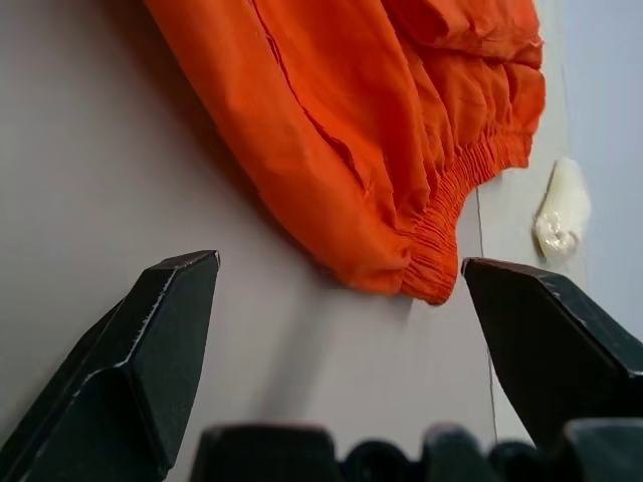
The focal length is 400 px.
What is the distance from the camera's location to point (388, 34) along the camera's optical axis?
0.463 ft

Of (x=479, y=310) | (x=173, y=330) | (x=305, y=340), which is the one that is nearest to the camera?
(x=173, y=330)

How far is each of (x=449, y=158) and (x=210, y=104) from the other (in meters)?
0.136

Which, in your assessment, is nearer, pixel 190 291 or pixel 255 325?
pixel 190 291

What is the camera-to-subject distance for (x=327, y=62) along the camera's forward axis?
0.133 m

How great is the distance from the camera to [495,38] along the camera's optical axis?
20.3 centimetres

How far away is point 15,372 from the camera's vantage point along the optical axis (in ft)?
0.258

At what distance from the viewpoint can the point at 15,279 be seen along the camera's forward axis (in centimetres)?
8.0

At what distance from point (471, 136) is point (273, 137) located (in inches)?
5.78

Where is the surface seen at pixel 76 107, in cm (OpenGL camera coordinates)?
(-5.6, 3.1, -9.2)

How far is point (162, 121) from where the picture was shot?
108 mm

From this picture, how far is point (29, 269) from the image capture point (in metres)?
0.082

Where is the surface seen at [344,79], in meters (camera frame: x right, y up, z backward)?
(0.009, 0.056, -0.139)

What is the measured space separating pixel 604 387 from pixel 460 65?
0.180m

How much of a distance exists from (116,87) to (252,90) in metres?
0.035

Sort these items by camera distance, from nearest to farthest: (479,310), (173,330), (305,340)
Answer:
(173,330), (479,310), (305,340)

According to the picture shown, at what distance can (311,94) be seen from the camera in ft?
0.417

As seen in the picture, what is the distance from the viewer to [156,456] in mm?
65

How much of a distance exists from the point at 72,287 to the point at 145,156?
0.037 metres

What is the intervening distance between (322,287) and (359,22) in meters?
0.096

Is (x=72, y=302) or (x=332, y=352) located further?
(x=332, y=352)

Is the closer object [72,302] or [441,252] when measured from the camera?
[72,302]

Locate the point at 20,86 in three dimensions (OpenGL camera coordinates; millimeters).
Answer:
(-64, 33, -84)
